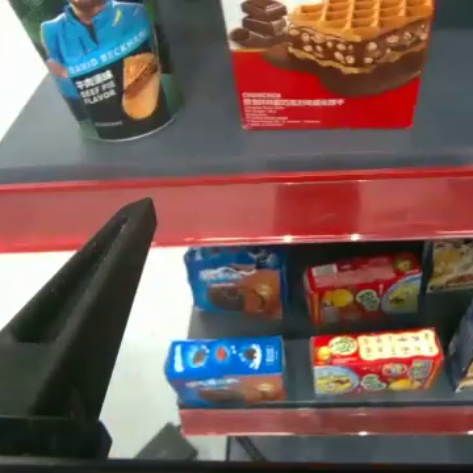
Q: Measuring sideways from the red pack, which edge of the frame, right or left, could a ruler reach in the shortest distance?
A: right
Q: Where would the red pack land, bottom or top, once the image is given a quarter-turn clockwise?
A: bottom
